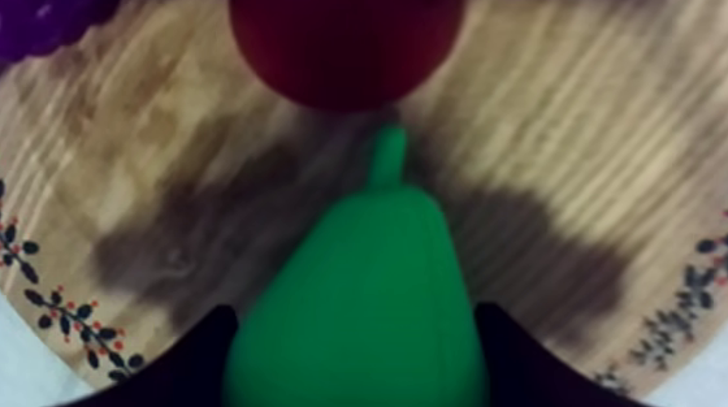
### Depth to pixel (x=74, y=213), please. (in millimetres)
144 mm

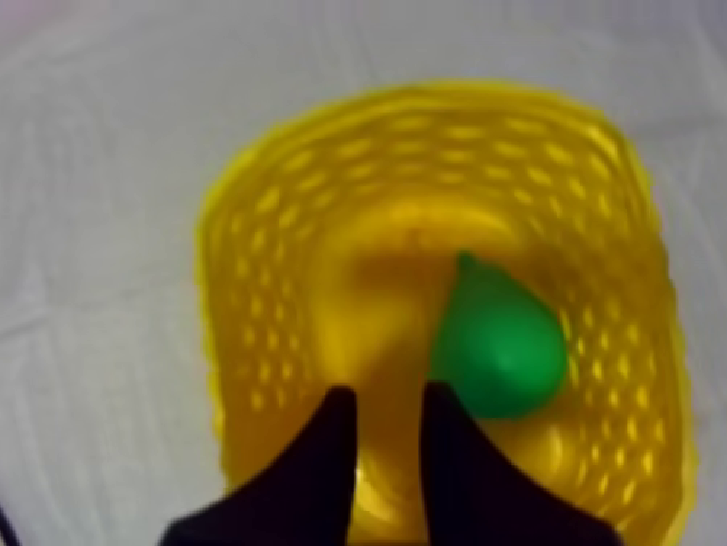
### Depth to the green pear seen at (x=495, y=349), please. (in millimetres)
239 mm

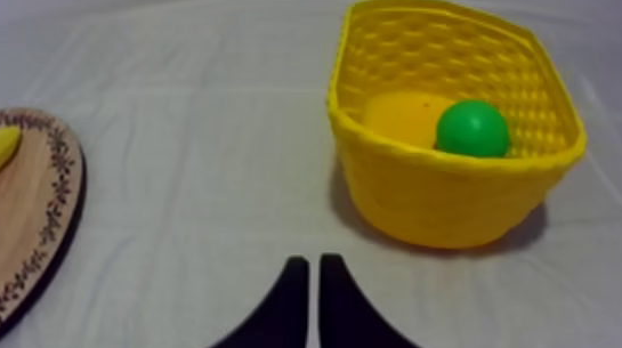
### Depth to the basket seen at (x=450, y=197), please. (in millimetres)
259 mm

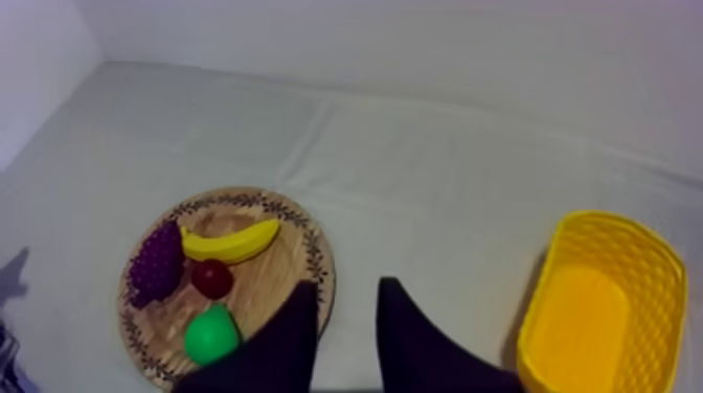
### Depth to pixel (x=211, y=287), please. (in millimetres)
454 mm

